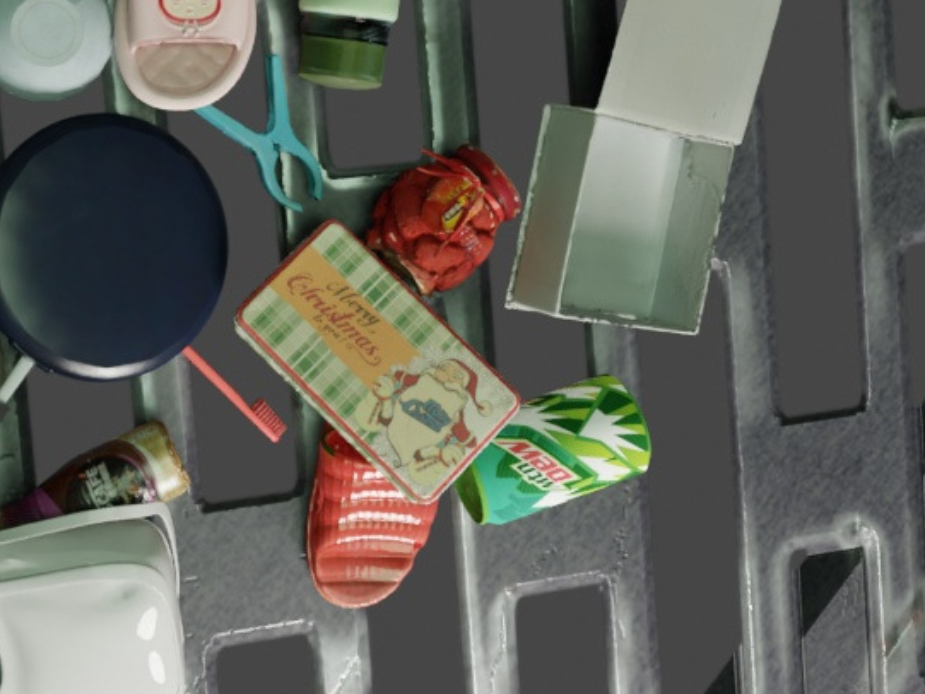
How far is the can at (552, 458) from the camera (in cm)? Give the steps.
Endpoints: (455, 488), (645, 420)
Actual size: about 16.0 cm
Size in the image = sqrt((645 - 455)^2 + (488 - 420)^2) = 202 px
Focal length: about 1570 px
Depth = focal length * actual size / size in the image = 1570 * 16.0 / 202 = 124.4 cm
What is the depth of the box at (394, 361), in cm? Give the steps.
Endpoints: (279, 267), (474, 458)
Actual size: about 20.7 cm
Size in the image = sqrt((474 - 279)^2 + (458 - 267)^2) = 273 px
Depth = focal length * actual size / size in the image = 1570 * 20.7 / 273 = 119.0 cm
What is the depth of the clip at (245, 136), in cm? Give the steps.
Endpoints: (212, 104), (294, 210)
Actual size: about 10.3 cm
Size in the image = sqrt((294 - 212)^2 + (210 - 104)^2) = 134 px
Depth = focal length * actual size / size in the image = 1570 * 10.3 / 134 = 120.7 cm
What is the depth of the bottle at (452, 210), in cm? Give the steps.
Endpoints: (392, 266), (496, 162)
Actual size: about 11.2 cm
Size in the image = sqrt((496 - 392)^2 + (266 - 162)^2) = 147 px
Depth = focal length * actual size / size in the image = 1570 * 11.2 / 147 = 119.6 cm
